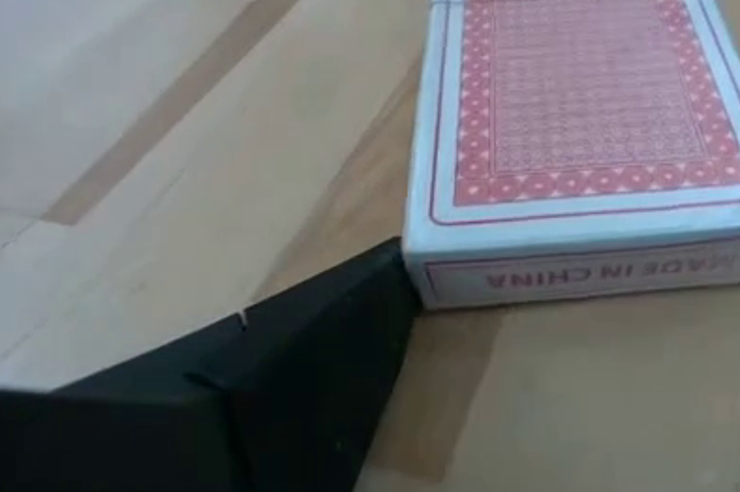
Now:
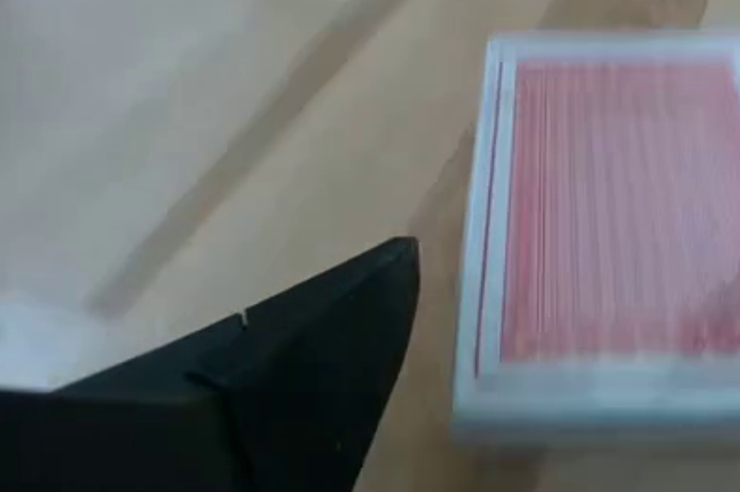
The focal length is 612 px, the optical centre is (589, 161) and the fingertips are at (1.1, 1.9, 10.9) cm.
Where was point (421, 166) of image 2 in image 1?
[368, 90]
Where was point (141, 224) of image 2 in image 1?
[90, 149]
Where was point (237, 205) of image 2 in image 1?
[185, 131]
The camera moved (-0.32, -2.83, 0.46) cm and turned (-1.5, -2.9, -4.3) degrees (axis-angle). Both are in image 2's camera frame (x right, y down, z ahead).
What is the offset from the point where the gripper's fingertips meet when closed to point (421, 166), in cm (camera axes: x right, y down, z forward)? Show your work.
Match in image 1: (368, 90)
Lens distortion: small
With the camera's turn undone = (368, 90) rotated by (1.5, 2.9, 4.3) degrees = (408, 60)
Shift in y = 60 - 166 = -106 px
Pixels from centre = 60 - 161 = -101 px
Depth = (focal length · move down - pixels from centre · move ahead) / shift = (612 · (-2.83) - (-101) · 0.46) / (-106) = (-1731.96 - (-46.46)) / (-106) = -1685.5 / (-106) = 15.9 cm
Right of the camera = (x - centre x) · depth / focal length = (421 - 589) · 15.9 / 612 = -4.4 cm
Down from the camera = (y - centre y) · depth / focal length = (166 - 161) · 15.9 / 612 = 0.1 cm
From the fingertips = (right, down, depth) - fingertips = (-4.4, 0.1, 15.9) - (1.1, 1.9, 10.9) = (-5.5, -1.8, 5.0) cm
Between the fingers? no
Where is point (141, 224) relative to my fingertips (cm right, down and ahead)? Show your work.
Match in image 1: (90, 149)
Lens distortion: small
With the camera's turn undone = (90, 149) rotated by (1.5, 2.9, 4.3) degrees = (142, 99)
Shift in y = 99 - 224 = -125 px
Pixels from centre = 99 - 161 = -62 px
Depth = (focal length · move down - pixels from centre · move ahead) / shift = (612 · (-2.83) - (-62) · 0.46) / (-125) = (-1731.96 - (-28.52)) / (-125) = -1703.44 / (-125) = 13.6 cm
Right of the camera = (x - centre x) · depth / focal length = (141 - 589) · 13.6 / 612 = -10.0 cm
Down from the camera = (y - centre y) · depth / focal length = (224 - 161) · 13.6 / 612 = 1.4 cm
From the fingertips = (right, down, depth) - fingertips = (-10.0, 1.4, 13.6) - (1.1, 1.9, 10.9) = (-11.1, -0.5, 2.7) cm
Between the fingers? no
